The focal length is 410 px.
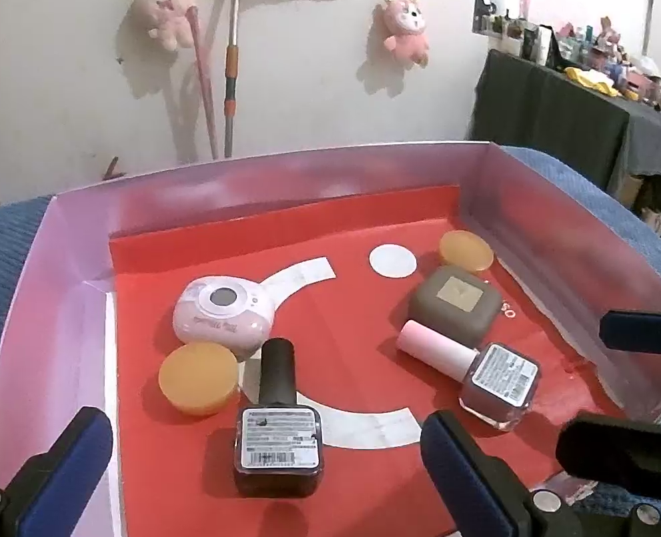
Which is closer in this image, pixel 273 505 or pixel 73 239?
pixel 273 505

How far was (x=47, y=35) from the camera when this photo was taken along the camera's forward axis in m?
0.859

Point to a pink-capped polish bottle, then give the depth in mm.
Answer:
(475, 371), 184 mm

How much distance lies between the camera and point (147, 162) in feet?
4.082

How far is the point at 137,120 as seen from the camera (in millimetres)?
1148

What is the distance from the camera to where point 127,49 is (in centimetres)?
99.7

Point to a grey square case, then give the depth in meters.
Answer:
[455, 305], 0.222 meters

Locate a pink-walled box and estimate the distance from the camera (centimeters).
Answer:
(41, 301), 16.0 centimeters

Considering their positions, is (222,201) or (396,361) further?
(222,201)

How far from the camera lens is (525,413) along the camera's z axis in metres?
0.186

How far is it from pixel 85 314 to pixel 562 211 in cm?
31.5

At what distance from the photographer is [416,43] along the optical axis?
1193 millimetres

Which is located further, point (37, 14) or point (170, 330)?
point (37, 14)

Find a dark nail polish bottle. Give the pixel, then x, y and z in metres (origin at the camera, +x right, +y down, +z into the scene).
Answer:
(278, 428), at (-0.019, 0.062, 0.151)

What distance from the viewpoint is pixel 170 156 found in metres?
1.263

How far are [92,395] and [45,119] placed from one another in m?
1.261

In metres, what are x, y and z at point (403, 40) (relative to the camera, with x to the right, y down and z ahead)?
(0.262, -0.737, 1.180)

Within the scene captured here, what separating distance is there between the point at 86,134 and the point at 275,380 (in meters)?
1.287

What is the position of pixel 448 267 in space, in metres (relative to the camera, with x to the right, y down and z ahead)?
(0.073, -0.002, 0.247)

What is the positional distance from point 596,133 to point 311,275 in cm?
119.9

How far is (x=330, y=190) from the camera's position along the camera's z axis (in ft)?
0.893
